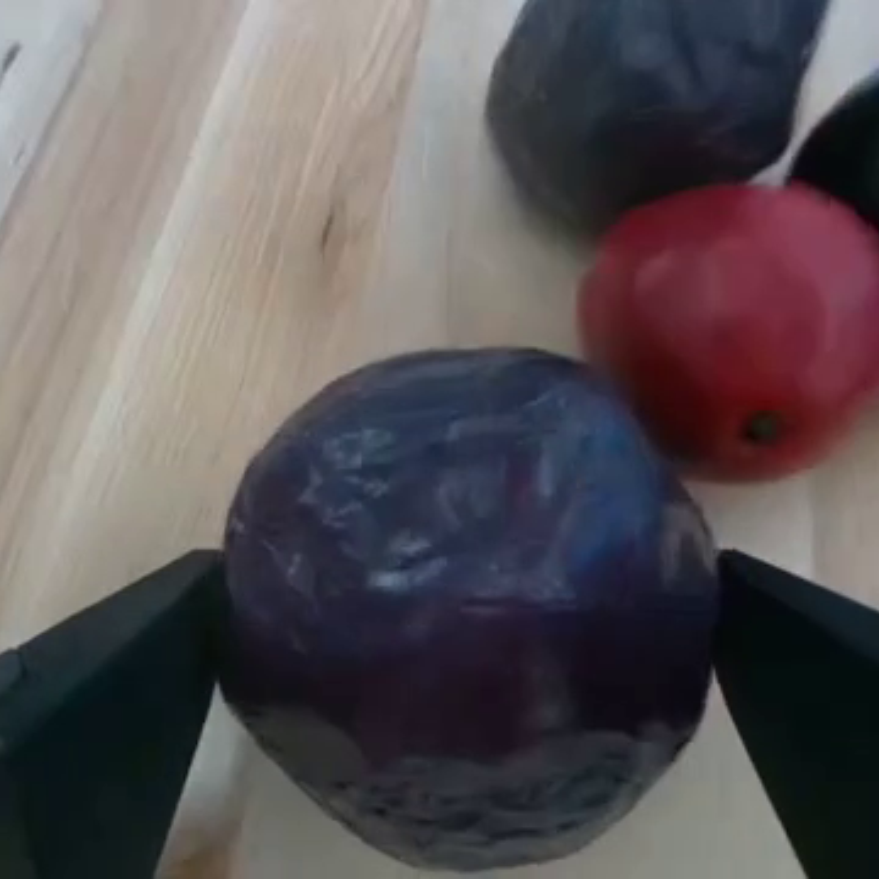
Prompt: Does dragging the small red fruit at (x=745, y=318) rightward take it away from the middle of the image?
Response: yes

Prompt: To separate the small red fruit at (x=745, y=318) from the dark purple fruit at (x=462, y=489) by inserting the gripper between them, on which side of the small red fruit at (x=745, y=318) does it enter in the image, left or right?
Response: left

